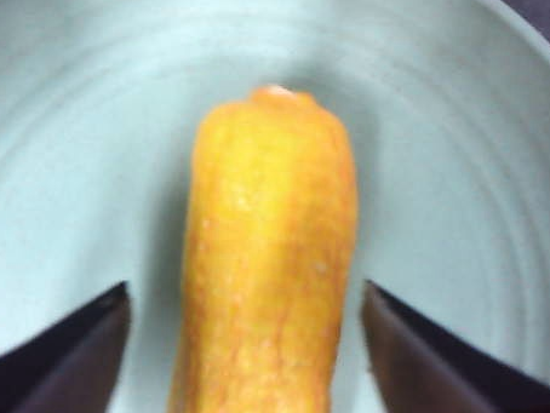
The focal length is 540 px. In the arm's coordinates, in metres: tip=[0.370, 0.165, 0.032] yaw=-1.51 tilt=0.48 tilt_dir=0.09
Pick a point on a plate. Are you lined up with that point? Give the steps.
Plate: pixel (24, 148)
Going straight down, the gripper lands at: (247, 295)
Error right in the image ≈ -0.061 m
Error up in the image ≈ 0.037 m
Image right, in the arm's axes = (cos(yaw), sin(yaw)) = (cos(-1.51), sin(-1.51)) = (0.061, -0.998)
Image up, in the arm's axes = (-sin(yaw), cos(yaw)) = (0.998, 0.061)
Move = error right * image right + error up * image up = -0.061 * (0.061, -0.998) + 0.037 * (0.998, 0.061) = (0.033, 0.063) m
New position = tip + move = (0.370, 0.165) + (0.033, 0.063) = (0.403, 0.228) m
Length of the move = sqrt(0.033^2 + 0.063^2) = 0.071 m
Lined up (within 0.02 m)? 0.071 >= 0.02, so no
